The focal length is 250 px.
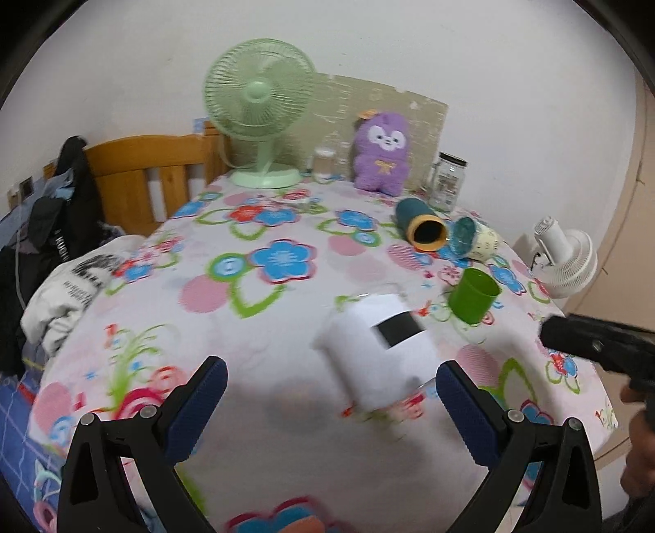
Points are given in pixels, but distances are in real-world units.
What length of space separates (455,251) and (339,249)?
203 millimetres

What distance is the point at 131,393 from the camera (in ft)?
0.460

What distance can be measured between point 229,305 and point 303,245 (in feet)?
0.455

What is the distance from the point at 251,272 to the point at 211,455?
199 millimetres

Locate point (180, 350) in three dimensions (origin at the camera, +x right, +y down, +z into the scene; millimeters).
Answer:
(-128, 55, 184)

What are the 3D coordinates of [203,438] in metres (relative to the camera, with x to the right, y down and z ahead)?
(-0.086, 0.104, 0.133)

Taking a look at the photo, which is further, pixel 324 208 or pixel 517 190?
pixel 517 190

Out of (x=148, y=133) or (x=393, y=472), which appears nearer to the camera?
(x=393, y=472)

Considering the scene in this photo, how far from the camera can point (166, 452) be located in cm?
5.0

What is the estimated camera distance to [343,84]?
486 millimetres

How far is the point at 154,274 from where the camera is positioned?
0.249 m

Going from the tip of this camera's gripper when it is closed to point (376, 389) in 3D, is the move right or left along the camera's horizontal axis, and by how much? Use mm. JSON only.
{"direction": "right", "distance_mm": 30}

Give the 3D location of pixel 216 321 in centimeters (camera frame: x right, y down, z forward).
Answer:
(-10.5, 3.3, 21.6)

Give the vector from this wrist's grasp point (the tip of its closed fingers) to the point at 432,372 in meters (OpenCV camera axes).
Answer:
(0.065, 0.020, 0.014)

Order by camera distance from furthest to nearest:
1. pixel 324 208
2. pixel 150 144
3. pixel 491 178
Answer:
pixel 491 178
pixel 150 144
pixel 324 208

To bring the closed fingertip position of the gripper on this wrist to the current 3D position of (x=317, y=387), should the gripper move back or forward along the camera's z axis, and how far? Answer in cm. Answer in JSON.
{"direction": "forward", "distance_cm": 5.2}

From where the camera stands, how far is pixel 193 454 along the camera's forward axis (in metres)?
0.122

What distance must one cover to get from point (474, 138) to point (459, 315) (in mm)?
608

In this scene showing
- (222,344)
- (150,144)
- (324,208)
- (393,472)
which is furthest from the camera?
(150,144)

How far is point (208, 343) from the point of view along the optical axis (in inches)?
7.70

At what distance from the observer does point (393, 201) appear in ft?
1.773

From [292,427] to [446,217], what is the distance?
1.788 feet

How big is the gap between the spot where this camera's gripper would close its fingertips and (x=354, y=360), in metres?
0.034

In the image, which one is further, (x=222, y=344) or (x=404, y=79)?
(x=404, y=79)

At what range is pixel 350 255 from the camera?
33.2cm

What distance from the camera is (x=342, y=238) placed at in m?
0.364

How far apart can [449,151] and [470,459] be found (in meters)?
0.724
